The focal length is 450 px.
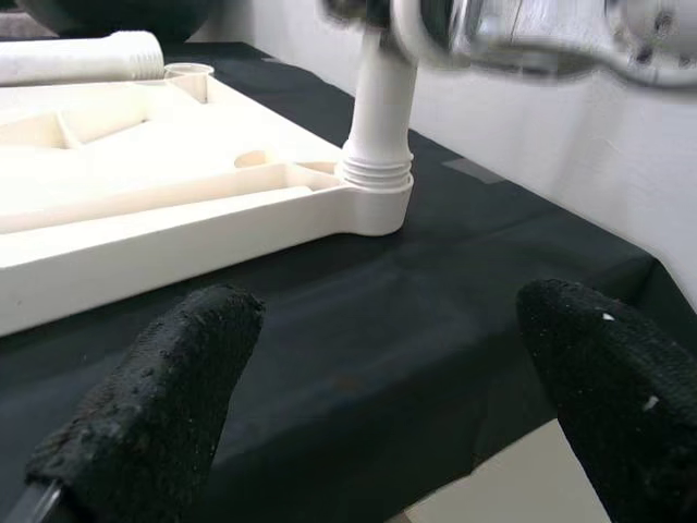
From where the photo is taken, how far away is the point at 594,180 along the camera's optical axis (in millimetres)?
381

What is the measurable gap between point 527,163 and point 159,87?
371mm

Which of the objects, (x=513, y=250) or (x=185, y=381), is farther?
(x=513, y=250)

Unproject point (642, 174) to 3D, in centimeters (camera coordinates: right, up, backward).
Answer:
(22.9, 6.7, -35.0)

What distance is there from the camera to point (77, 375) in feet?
0.67

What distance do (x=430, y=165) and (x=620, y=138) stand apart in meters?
0.18

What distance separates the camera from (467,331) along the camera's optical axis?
27.0 centimetres

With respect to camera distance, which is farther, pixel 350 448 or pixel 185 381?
pixel 350 448

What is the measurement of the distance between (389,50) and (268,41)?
0.67 m

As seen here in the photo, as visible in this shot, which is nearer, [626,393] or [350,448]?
[626,393]

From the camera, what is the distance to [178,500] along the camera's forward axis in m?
0.07

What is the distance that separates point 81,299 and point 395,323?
17.2 cm

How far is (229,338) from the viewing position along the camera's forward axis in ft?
0.28

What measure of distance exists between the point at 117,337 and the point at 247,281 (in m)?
0.08

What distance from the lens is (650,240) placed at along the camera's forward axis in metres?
0.35

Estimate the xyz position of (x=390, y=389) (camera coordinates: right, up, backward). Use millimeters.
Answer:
(20, -68, -233)

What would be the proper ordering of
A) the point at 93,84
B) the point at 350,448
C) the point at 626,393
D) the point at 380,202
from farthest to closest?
the point at 93,84 → the point at 380,202 → the point at 350,448 → the point at 626,393

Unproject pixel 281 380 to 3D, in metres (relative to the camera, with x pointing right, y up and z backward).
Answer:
(-0.035, -0.060, -0.221)

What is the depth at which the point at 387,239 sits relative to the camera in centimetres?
34.3

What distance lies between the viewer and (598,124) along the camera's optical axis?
0.37 meters

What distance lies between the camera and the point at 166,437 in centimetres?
6.2

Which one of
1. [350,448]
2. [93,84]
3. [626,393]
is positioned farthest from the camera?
[93,84]

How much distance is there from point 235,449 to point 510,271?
23.3 centimetres
